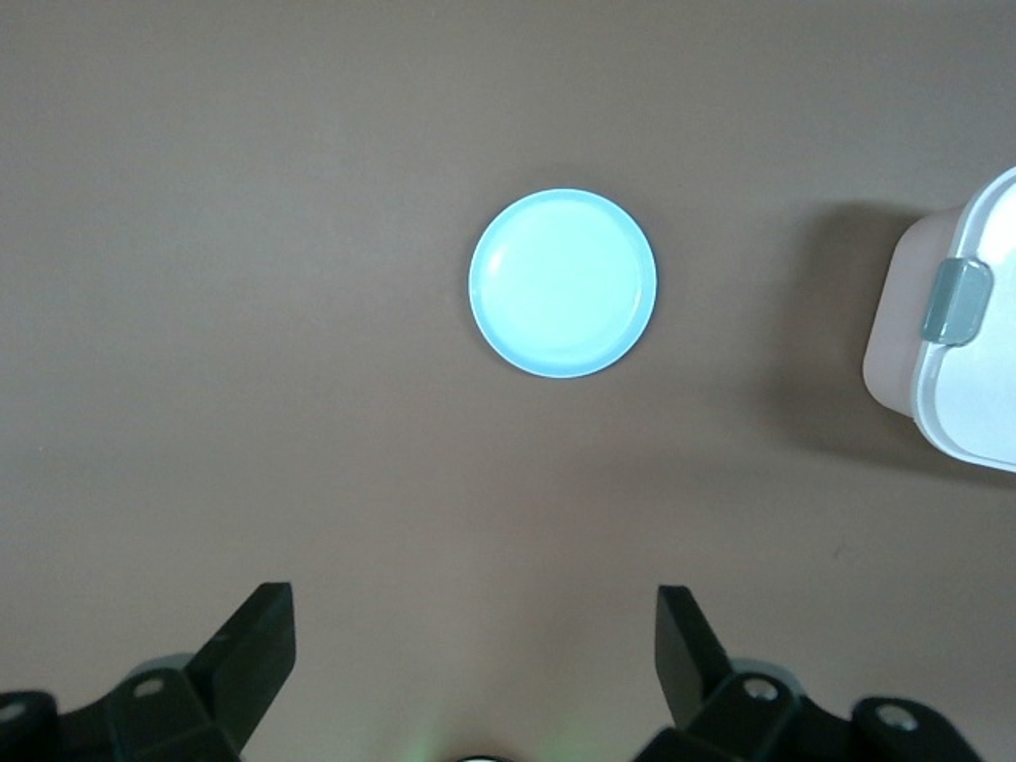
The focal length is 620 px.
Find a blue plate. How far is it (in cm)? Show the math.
Location: (561, 284)
Edge pixels: (469, 284), (658, 284)
Apparent size = 658 − 469 = 189 px
True size ≈ 18.8 cm
Depth = focal length × true size / apparent size = 620 × 18.8 / 189 = 61.7 cm
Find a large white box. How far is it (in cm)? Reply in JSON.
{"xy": [972, 415], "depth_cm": 47.7}
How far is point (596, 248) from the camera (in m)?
0.62
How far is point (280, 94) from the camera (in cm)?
61.4
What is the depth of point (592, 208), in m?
0.60
